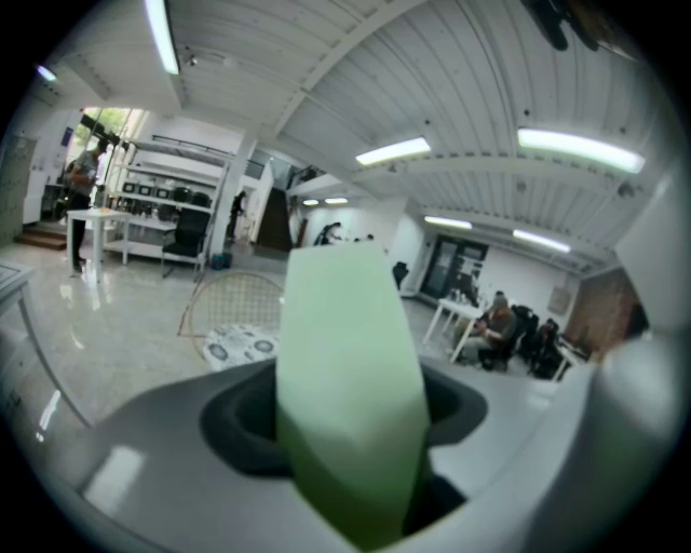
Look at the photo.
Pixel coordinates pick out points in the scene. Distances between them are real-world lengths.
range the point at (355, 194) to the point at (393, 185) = 171.1 cm
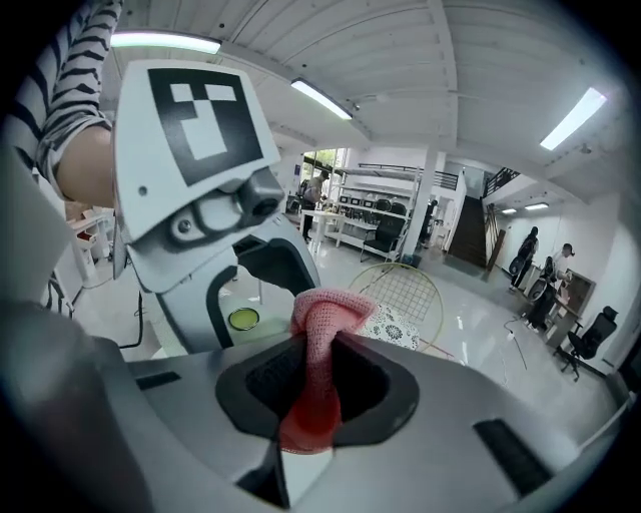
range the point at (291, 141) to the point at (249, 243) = 526.3 cm
